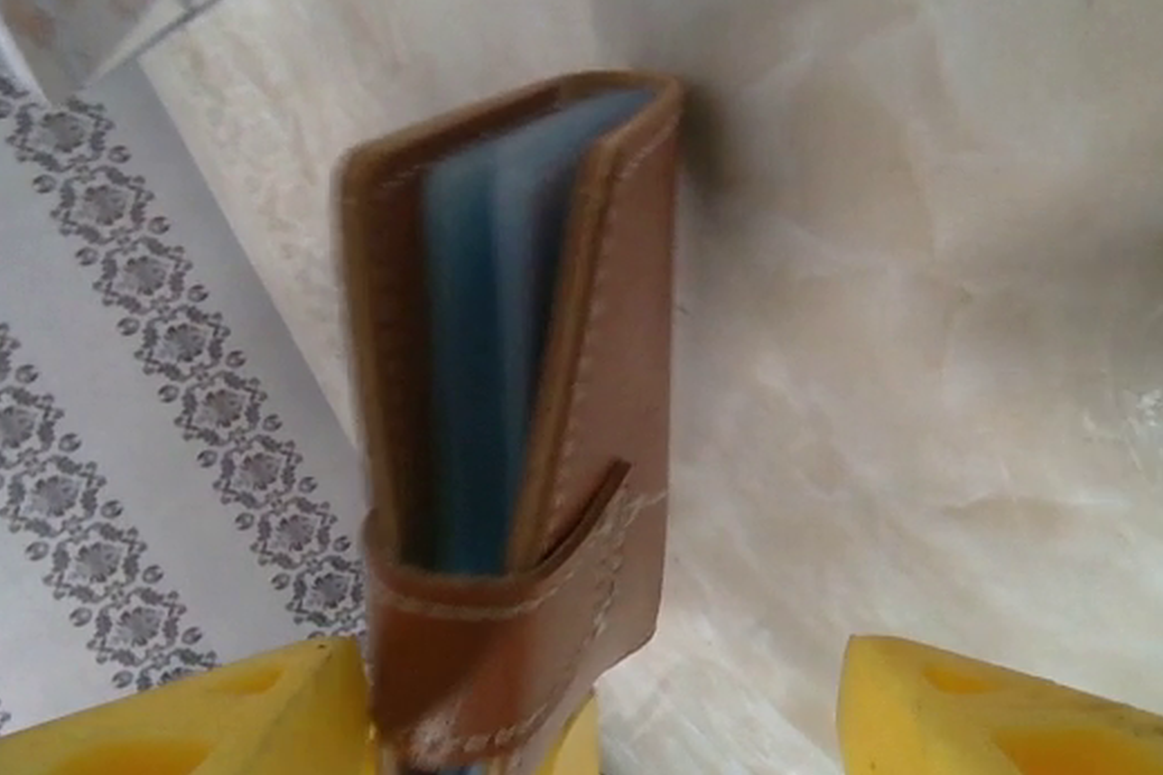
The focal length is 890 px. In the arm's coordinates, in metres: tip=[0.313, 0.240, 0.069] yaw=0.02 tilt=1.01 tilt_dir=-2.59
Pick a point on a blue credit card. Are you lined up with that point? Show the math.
Blue credit card: at (496, 200)
Going straight down, the gripper lands at: (964, 408)
Offset right in the image ~ -0.035 m
Offset up in the image ~ 0.034 m
Image right, in the arm's axes = (cos(yaw), sin(yaw)) = (cos(0.02), sin(0.02)) = (1.000, 0.020)
Image up, in the arm's axes = (-sin(yaw), cos(yaw)) = (-0.020, 1.000)
Move = offset right * image right + offset up * image up = -0.035 * (1.000, 0.020) + 0.034 * (-0.020, 1.000) = (-0.036, 0.033) m
Target = tip + move = (0.313, 0.240) + (-0.036, 0.033) = (0.277, 0.273) m
Length of the move = sqrt((-0.036)**2 + 0.033**2) = 0.049 m
Lined up (within 0.02 m)? 0.049 >= 0.02, so no
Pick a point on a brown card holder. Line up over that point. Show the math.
Brown card holder: at (480, 661)
Going straight down, the gripper lands at: (964, 408)
Offset right in the image ~ -0.006 m
Offset up in the image ~ 0.007 m, after correcting for the viewing angle (in raw pixels, the point is below the landing spot)
Image right, in the arm's axes = (cos(yaw), sin(yaw)) = (cos(0.02), sin(0.02)) = (1.000, 0.020)
Image up, in the arm's axes = (-sin(yaw), cos(yaw)) = (-0.020, 1.000)
Move = offset right * image right + offset up * image up = -0.006 * (1.000, 0.020) + 0.007 * (-0.020, 1.000) = (-0.006, 0.007) m
Target = tip + move = (0.313, 0.240) + (-0.006, 0.007) = (0.307, 0.247) m
Length of the move = sqrt((-0.006)**2 + 0.007**2) = 0.009 m
Lined up before the move (within 0.02 m)? 0.009 < 0.02, so yes
